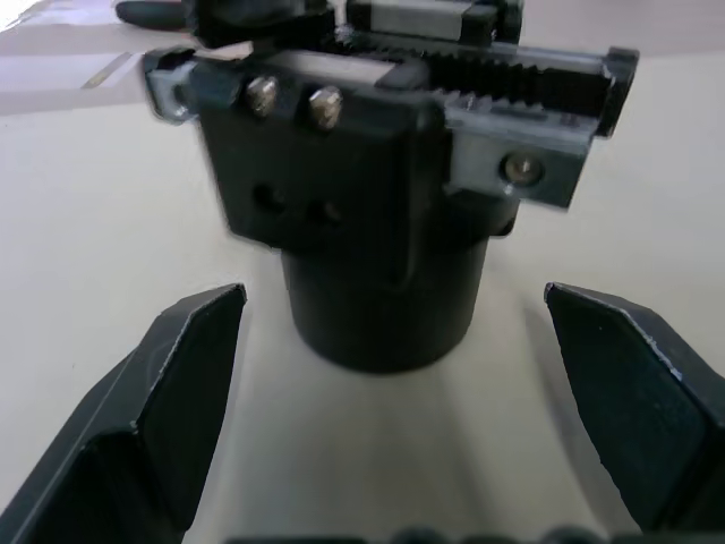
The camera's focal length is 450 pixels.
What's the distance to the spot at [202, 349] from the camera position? 74 mm.
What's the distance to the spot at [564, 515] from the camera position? 82 mm.
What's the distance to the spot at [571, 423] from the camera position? 96 mm.
